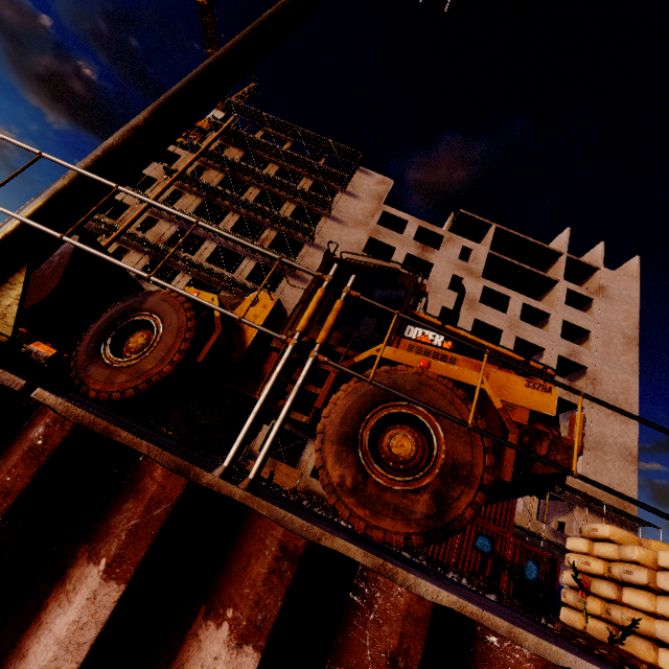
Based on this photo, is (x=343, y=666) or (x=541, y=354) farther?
(x=541, y=354)

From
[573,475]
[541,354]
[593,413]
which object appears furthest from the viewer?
[541,354]

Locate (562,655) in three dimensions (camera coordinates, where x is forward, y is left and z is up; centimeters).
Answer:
(142, -97, -136)

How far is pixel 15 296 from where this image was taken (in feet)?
7.79

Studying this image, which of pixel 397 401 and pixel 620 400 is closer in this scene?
pixel 397 401

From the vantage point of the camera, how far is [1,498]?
1.17 meters

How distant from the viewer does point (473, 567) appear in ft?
49.8

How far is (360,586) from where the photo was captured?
1.30 m

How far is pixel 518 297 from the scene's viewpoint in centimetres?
3222

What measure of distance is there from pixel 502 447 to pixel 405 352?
5.21 feet

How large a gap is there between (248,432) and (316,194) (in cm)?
3371

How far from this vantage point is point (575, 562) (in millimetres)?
4227

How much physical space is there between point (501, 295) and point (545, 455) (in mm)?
32998

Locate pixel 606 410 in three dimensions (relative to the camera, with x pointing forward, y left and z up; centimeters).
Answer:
(2828, -2302, -641)

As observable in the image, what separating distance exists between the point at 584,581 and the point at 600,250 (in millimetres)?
43669

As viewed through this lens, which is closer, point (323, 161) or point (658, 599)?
point (658, 599)

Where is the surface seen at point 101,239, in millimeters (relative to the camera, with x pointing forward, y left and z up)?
(28969, 20142, 8193)

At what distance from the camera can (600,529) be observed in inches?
162

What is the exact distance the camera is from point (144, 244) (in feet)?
90.1

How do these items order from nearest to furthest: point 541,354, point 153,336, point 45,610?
point 45,610, point 153,336, point 541,354

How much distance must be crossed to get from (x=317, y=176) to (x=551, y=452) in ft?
120

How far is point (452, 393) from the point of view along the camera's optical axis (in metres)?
3.80

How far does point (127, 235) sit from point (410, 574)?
3425cm
